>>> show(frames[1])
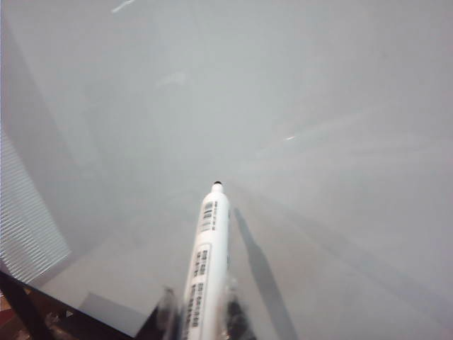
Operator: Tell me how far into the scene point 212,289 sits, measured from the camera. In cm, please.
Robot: 10.4 centimeters
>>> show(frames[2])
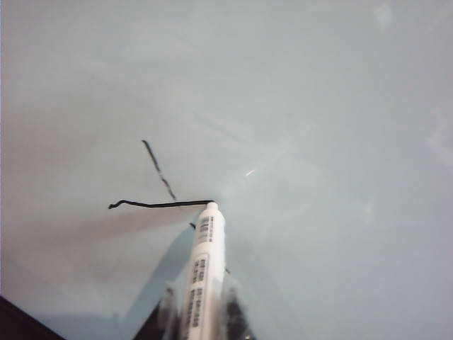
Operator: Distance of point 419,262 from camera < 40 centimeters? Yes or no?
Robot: Yes
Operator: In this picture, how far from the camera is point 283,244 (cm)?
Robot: 19.2 centimeters
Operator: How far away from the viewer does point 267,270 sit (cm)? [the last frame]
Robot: 20.0 centimeters
